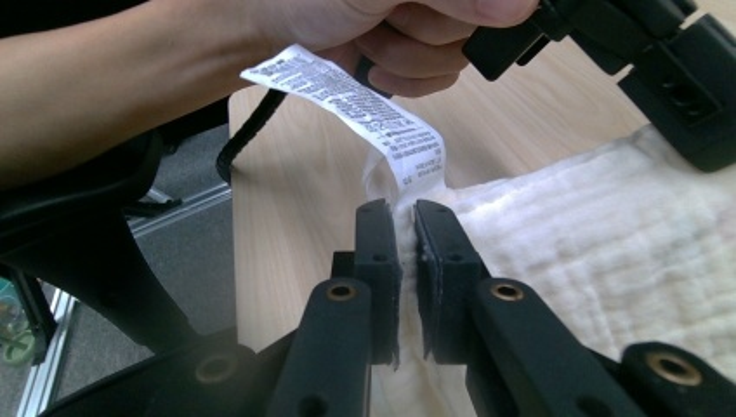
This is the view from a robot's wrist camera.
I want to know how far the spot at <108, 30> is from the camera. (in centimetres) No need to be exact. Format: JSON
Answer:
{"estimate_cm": 21}
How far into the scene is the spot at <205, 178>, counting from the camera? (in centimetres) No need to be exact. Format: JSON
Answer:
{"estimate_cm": 144}
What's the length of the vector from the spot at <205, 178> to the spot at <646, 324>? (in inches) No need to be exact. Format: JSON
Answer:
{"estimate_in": 59}
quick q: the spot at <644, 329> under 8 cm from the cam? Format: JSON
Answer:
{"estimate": false}
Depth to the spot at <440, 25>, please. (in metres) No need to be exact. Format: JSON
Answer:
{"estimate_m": 0.16}
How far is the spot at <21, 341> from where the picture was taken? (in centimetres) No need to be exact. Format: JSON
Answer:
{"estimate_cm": 108}
